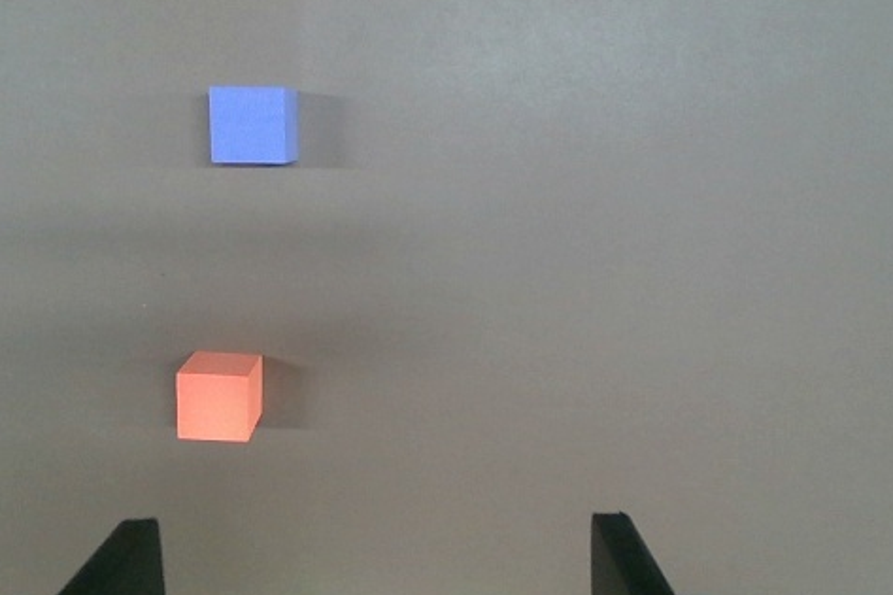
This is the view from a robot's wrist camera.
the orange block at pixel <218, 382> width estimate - 2.8 inches
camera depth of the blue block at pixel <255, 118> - 22.5 inches
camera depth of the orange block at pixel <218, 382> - 24.6 inches
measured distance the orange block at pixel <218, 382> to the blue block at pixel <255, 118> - 8.9 inches
